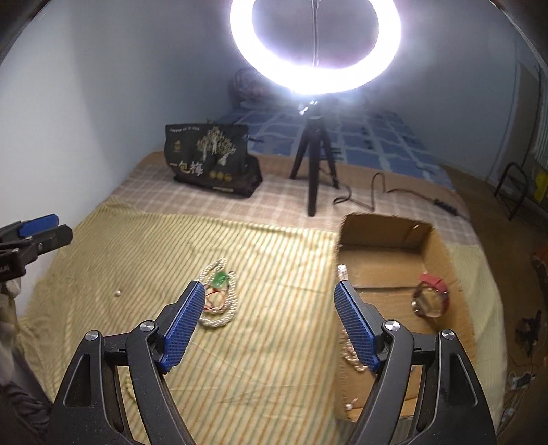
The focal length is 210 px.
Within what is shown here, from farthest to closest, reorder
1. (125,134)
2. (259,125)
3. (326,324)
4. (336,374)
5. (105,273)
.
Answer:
(259,125)
(125,134)
(105,273)
(326,324)
(336,374)

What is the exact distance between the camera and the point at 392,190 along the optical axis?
1.404 ft

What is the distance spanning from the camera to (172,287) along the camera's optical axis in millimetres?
281

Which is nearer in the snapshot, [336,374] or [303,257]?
[336,374]

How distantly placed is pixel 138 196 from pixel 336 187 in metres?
0.475

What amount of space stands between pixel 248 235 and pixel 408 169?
1.771ft

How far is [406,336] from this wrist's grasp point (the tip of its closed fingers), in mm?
86

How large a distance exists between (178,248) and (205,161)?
19.2 cm

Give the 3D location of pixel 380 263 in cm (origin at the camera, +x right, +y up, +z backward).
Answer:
(16.7, -5.5, -28.5)

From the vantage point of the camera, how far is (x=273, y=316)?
0.248 meters

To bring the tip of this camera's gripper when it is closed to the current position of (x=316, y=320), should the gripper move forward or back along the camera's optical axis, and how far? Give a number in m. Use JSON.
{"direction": "forward", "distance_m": 0.110}

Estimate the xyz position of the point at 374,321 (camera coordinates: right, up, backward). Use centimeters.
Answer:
(4.4, -4.0, -7.5)

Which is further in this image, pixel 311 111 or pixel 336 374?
pixel 311 111

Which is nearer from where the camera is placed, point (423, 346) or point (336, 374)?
point (423, 346)

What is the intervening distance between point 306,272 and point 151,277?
0.239 meters

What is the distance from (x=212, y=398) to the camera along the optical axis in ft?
0.567

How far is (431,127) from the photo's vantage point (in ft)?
3.710

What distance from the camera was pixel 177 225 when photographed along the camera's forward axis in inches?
14.67

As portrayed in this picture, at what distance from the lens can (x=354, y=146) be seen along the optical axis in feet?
2.100

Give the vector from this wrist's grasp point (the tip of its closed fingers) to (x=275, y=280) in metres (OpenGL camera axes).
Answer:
(0.006, -0.037, -0.157)

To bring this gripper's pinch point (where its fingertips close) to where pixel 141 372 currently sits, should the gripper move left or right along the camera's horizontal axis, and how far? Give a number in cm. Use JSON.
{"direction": "left", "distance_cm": 4.3}

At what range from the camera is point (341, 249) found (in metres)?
0.310

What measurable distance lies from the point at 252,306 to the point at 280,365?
86mm

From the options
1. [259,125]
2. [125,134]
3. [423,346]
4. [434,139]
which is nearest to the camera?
[423,346]

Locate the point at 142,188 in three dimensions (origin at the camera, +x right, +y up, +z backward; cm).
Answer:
(-34.0, 10.4, -48.0)

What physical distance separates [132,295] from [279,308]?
0.227 meters

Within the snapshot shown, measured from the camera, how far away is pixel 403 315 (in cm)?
22.3
